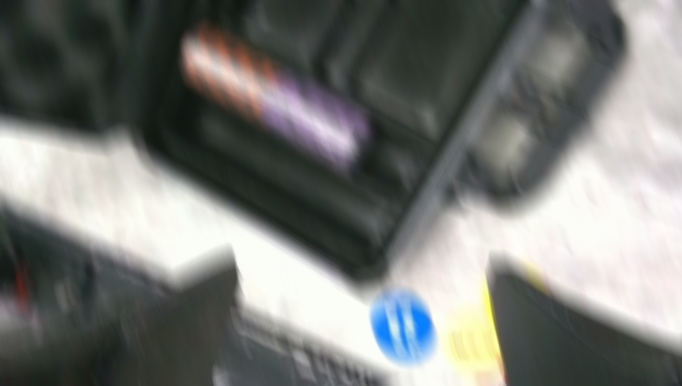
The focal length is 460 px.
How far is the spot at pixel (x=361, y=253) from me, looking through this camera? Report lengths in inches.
Looks like 12.5 inches.
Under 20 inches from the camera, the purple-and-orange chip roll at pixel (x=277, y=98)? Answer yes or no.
Yes.
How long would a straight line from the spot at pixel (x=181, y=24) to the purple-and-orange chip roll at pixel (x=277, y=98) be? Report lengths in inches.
Close to 3.3 inches.
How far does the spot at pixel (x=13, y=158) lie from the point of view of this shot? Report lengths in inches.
Approximately 17.8 inches.
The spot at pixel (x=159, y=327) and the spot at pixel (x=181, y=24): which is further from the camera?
It would be the spot at pixel (x=181, y=24).
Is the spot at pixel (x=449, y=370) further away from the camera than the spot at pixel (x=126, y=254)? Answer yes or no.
No.
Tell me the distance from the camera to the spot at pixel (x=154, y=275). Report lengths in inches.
Approximately 16.7 inches.
